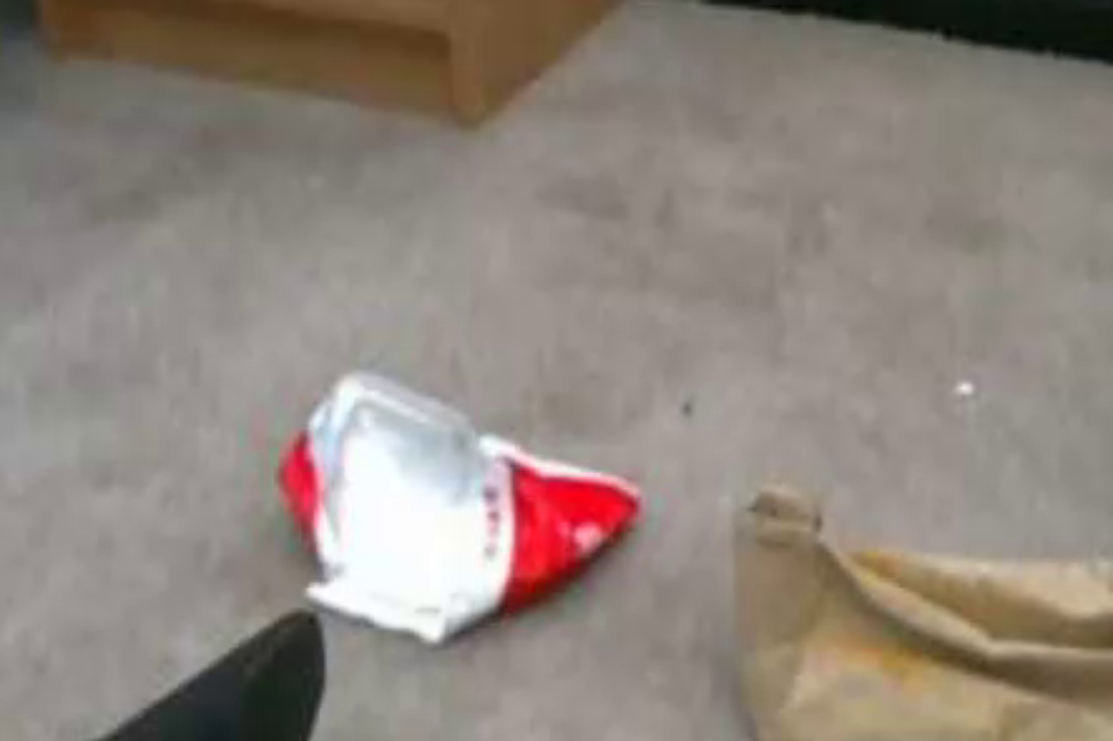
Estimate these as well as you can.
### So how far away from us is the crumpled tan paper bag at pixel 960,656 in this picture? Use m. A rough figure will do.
0.47 m

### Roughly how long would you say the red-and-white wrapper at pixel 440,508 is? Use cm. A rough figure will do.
14 cm

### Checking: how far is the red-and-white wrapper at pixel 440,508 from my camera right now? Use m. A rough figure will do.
0.54 m

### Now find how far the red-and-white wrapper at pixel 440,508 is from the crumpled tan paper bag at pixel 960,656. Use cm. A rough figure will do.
23 cm

